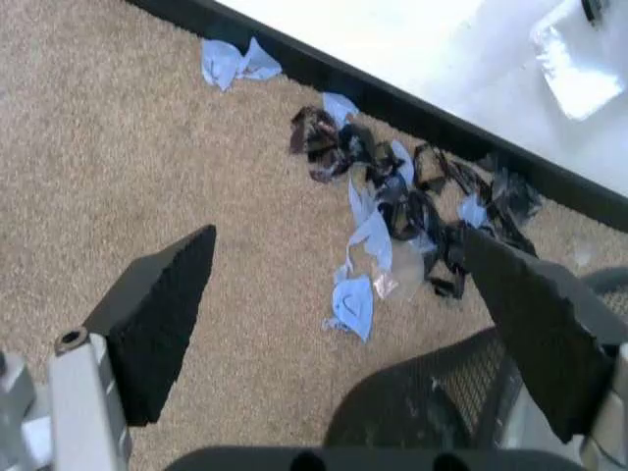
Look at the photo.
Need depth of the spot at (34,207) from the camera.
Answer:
It's 33.1 cm away.
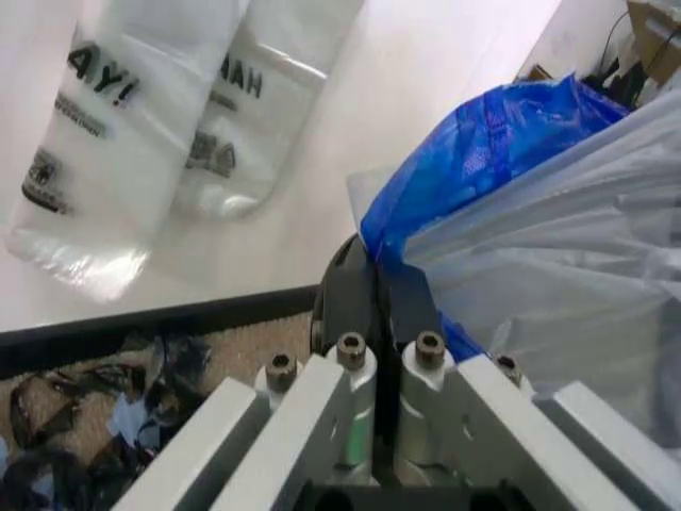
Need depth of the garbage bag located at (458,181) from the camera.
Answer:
It's 12.9 cm away.
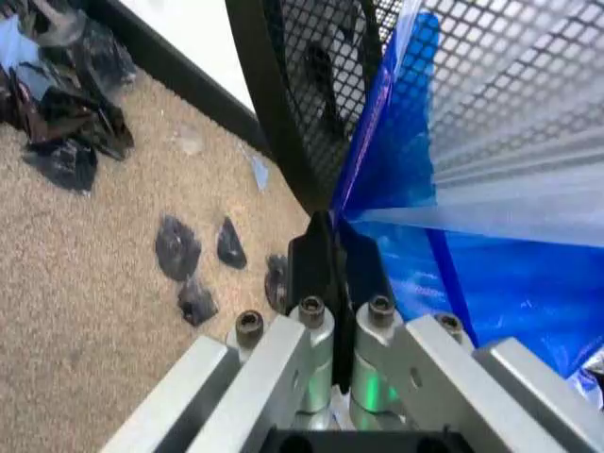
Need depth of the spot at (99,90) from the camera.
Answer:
It's 34.7 cm away.
